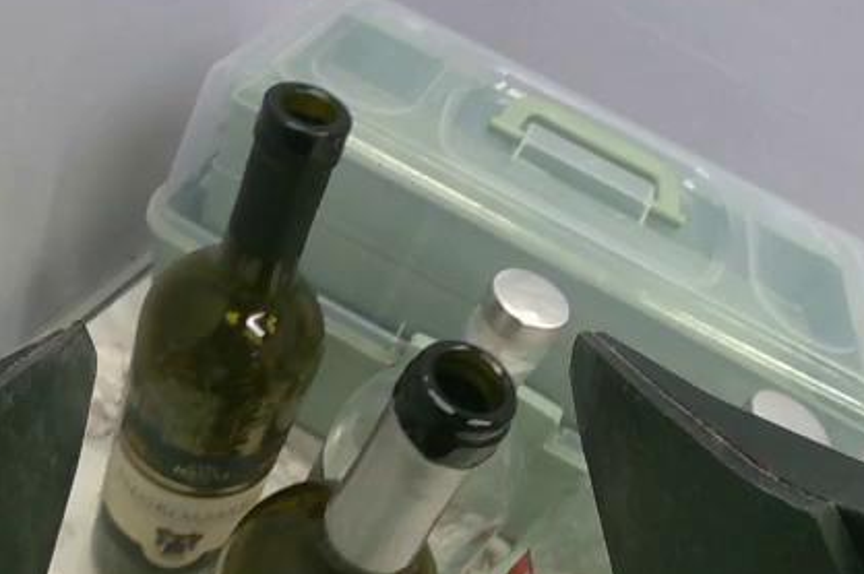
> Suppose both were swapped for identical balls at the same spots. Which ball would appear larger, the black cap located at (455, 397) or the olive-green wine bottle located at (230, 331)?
the black cap
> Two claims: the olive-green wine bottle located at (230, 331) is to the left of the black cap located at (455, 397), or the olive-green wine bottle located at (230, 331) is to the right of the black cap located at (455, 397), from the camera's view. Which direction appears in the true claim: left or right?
left
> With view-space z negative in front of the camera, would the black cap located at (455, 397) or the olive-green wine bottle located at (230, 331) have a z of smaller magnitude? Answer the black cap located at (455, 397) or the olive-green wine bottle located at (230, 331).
the black cap
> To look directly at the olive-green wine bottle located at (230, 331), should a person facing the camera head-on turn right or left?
right
